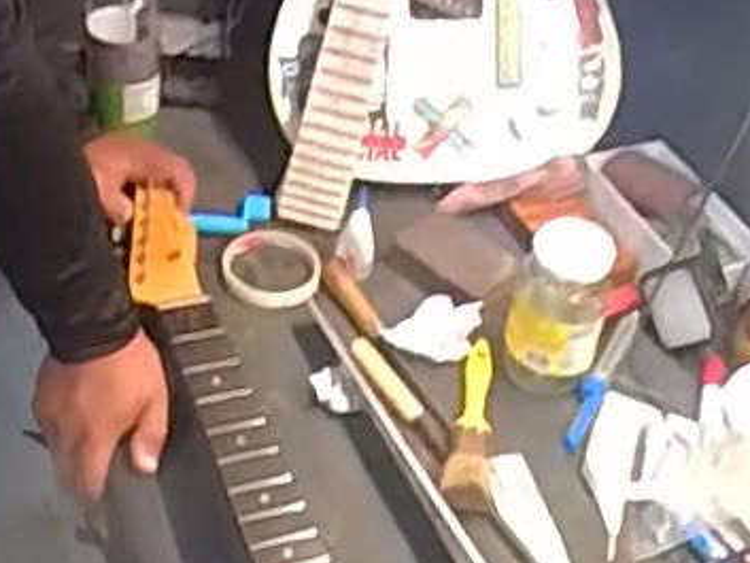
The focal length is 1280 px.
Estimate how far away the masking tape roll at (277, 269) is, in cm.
111.8
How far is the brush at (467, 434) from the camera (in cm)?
100.4
